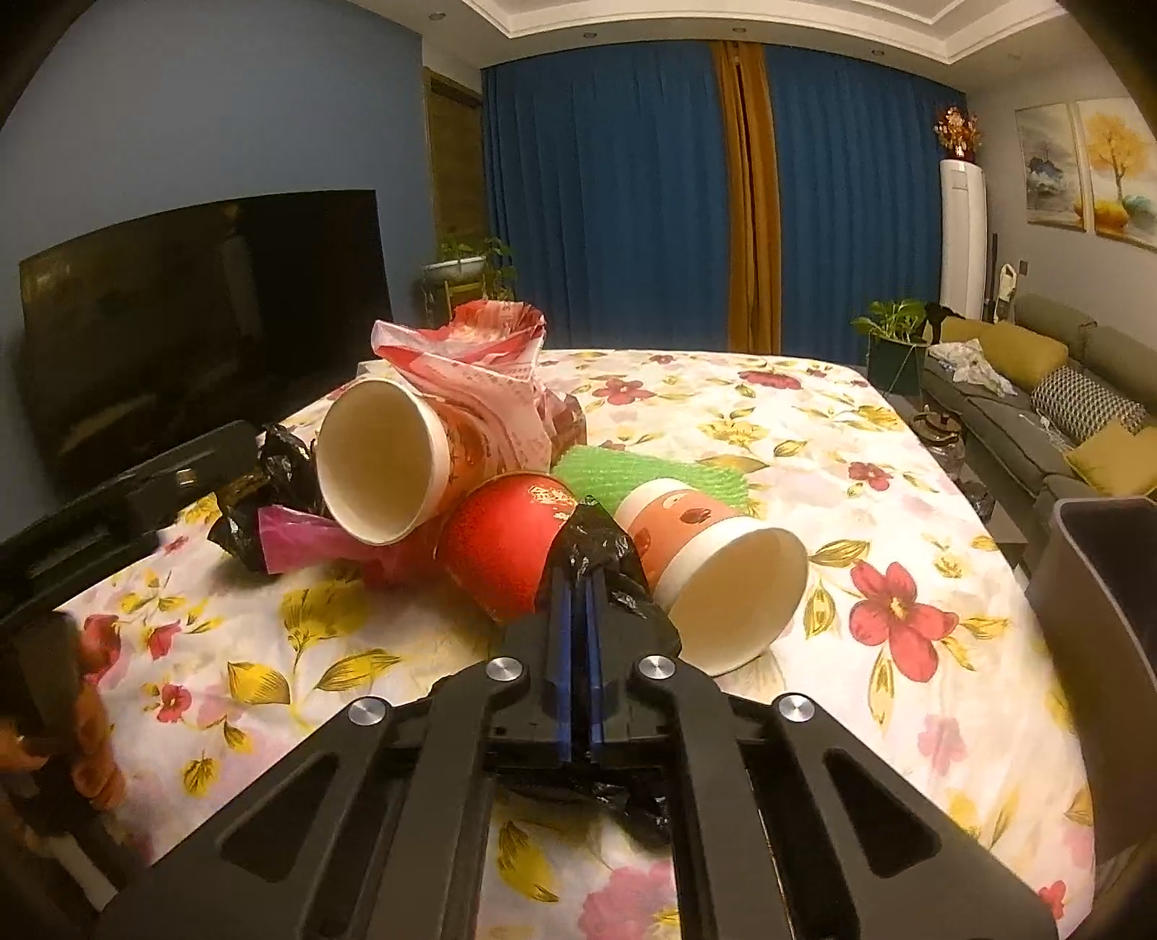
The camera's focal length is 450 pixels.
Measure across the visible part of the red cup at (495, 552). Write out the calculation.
Actual size ≈ 6.5 cm
Edges: (476, 601), (527, 472)
Size in pixels = √((527 − 476)² + (601 − 472)²) = 139 px
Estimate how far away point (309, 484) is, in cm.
23.9
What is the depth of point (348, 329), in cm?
145.9
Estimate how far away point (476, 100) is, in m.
2.32
